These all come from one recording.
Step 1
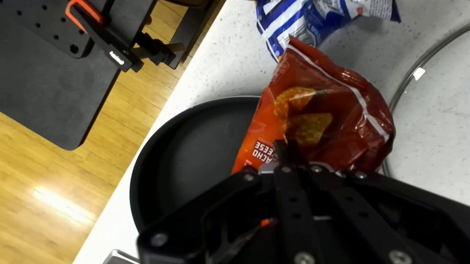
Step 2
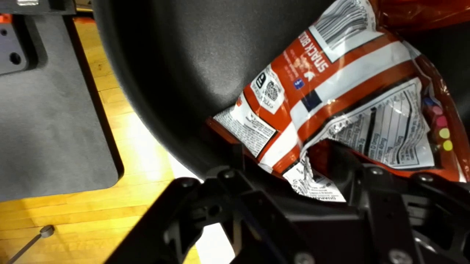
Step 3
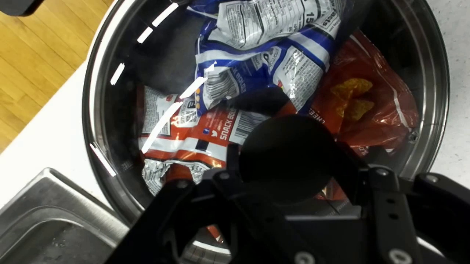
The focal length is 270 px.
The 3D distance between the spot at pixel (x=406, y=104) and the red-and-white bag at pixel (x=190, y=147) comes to one hundred eighty-five millimetres.
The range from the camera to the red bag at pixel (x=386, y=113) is two hundred thirty-one millimetres.
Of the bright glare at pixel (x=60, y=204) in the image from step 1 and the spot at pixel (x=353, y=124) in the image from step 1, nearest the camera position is the spot at pixel (x=353, y=124) in the image from step 1.
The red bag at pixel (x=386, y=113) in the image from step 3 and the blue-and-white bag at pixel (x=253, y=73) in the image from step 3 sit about one hundred twenty millimetres from each other.
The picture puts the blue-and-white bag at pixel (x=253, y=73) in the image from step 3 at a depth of two hundred twelve millimetres.
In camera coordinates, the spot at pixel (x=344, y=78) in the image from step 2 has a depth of one hundred forty-two millimetres.
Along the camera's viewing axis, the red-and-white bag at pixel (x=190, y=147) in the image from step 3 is two hundred thirty-three millimetres out.
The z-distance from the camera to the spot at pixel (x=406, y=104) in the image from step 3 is two hundred twenty-six millimetres.
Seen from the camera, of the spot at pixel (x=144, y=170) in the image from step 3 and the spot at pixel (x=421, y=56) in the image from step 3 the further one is the spot at pixel (x=144, y=170) in the image from step 3.
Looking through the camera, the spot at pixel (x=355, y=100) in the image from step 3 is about two hundred thirty-nine millimetres away.
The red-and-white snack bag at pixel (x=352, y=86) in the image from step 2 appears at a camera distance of one hundred forty-one millimetres.
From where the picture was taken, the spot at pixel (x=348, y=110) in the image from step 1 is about one hundred sixty-one millimetres away.
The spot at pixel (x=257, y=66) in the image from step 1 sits three hundred thirteen millimetres from the camera.
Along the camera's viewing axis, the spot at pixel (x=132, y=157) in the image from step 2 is one thousand two hundred seventy-two millimetres out.
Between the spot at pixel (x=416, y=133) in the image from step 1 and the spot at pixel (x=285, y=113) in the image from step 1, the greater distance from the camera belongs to the spot at pixel (x=416, y=133) in the image from step 1.
